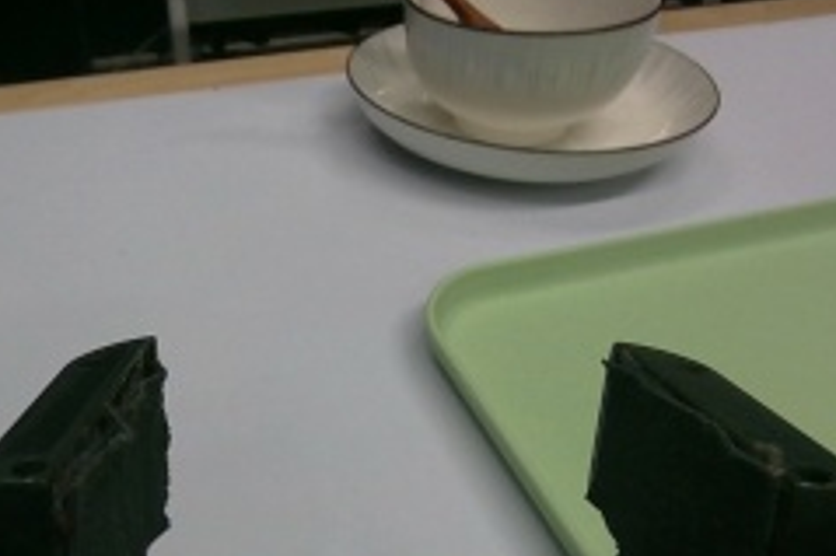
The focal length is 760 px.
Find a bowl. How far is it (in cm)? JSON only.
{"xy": [519, 78], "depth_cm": 32.1}
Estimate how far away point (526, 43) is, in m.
0.31
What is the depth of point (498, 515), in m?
0.22
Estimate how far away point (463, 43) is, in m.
0.32
